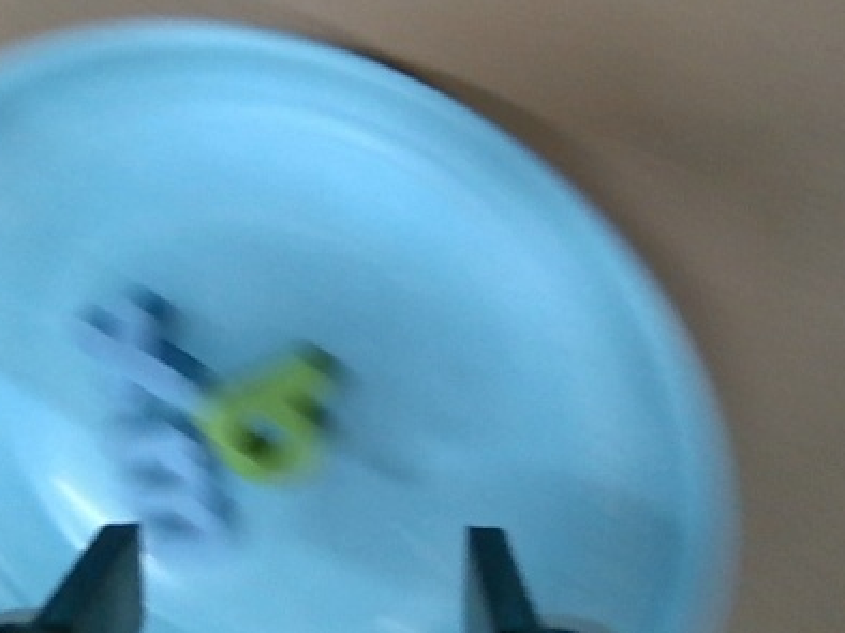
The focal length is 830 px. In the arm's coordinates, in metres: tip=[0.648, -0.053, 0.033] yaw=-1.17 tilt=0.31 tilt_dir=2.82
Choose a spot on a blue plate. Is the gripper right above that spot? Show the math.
Blue plate: pixel (271, 179)
Where the gripper would land: (333, 509)
Gap right in the image ≈ -0.011 m
Gap up in the image ≈ 0.077 m
Image right, in the arm's axes = (cos(yaw), sin(yaw)) = (cos(-1.17), sin(-1.17)) = (0.390, -0.921)
Image up, in the arm's axes = (-sin(yaw), cos(yaw)) = (0.921, 0.390)
Move = gap right × image right + gap up × image up = -0.011 × (0.390, -0.921) + 0.077 × (0.921, 0.390) = (0.067, 0.040) m
Goal = tip + move = (0.648, -0.053) + (0.067, 0.040) = (0.715, -0.013) m
Distance to move = √(0.067² + 0.040²) = 0.078 m
Lined up (within 0.02 m)? 0.078 ≥ 0.02, so no
